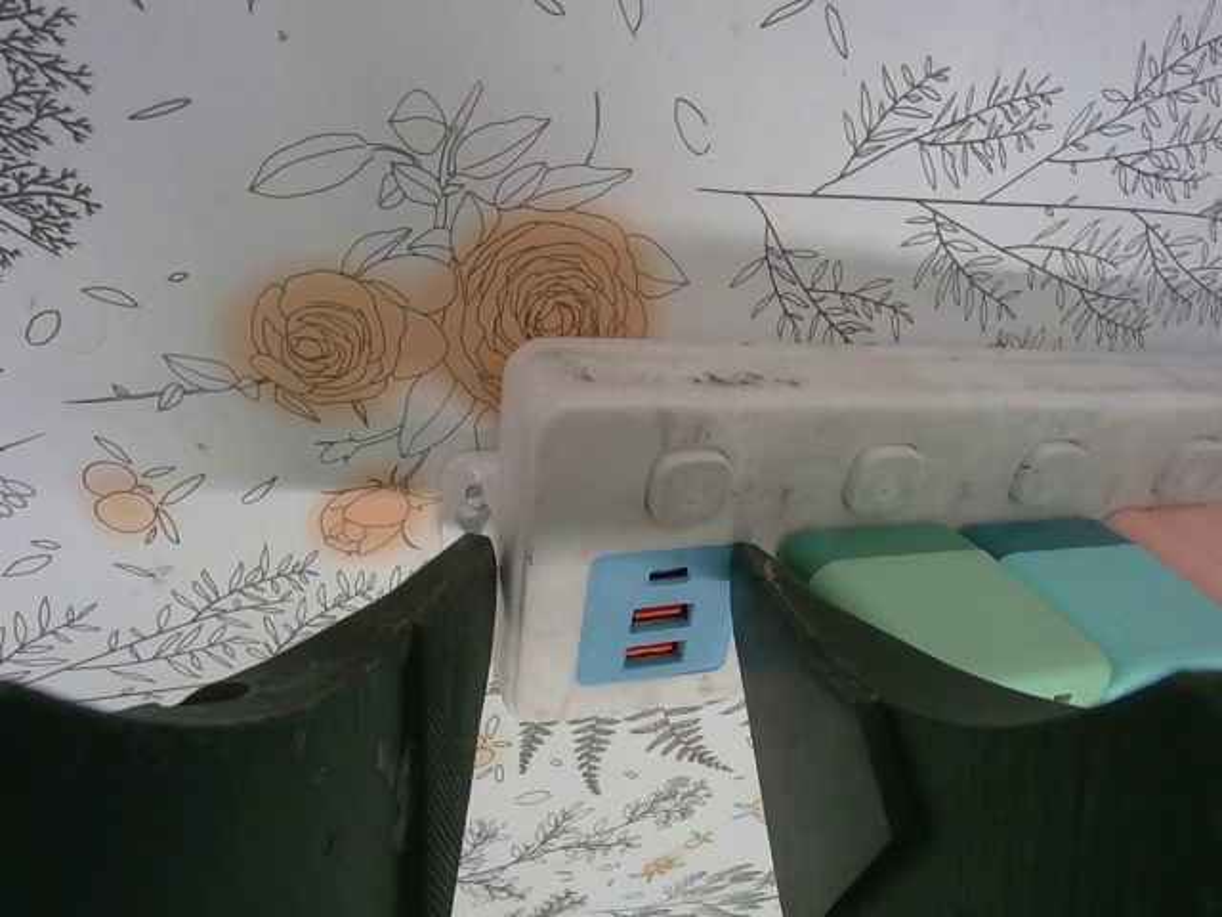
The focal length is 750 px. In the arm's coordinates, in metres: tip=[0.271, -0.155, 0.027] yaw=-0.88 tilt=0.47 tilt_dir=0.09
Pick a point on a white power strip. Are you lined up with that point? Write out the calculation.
White power strip: pixel (642, 447)
Spot straight below the gripper: (610, 554)
Error right in the image ≈ 0.004 m
Error up in the image ≈ 0.028 m
Image right, in the arm's axes = (cos(yaw), sin(yaw)) = (cos(-0.88), sin(-0.88)) = (0.637, -0.771)
Image up, in the arm's axes = (-sin(yaw), cos(yaw)) = (0.771, 0.637)
Move = error right · image right + error up · image up = 0.004 · (0.637, -0.771) + 0.028 · (0.771, 0.637) = (0.024, 0.015) m
New position = tip + move = (0.271, -0.155) + (0.024, 0.015) = (0.295, -0.140) m
Distance to move = √(0.024² + 0.015²) = 0.028 m
Lined up (within 0.02 m)? 0.028 ≥ 0.02, so no
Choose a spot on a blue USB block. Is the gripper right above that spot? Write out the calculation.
Blue USB block: pixel (655, 621)
Spot straight below the gripper: (610, 554)
Error right in the image ≈ 0.009 m
Error up in the image ≈ -0.015 m
Image right, in the arm's axes = (cos(yaw), sin(yaw)) = (cos(-0.88), sin(-0.88)) = (0.637, -0.771)
Image up, in the arm's axes = (-sin(yaw), cos(yaw)) = (0.771, 0.637)
Move = error right · image right + error up · image up = 0.009 · (0.637, -0.771) + (-0.015) · (0.771, 0.637) = (-0.006, -0.016) m
New position = tip + move = (0.271, -0.155) + (-0.006, -0.016) = (0.265, -0.171) m
Distance to move = √((-0.006)² + (-0.016)²) = 0.017 m
Lined up (within 0.02 m)? 0.017 < 0.02, so yes
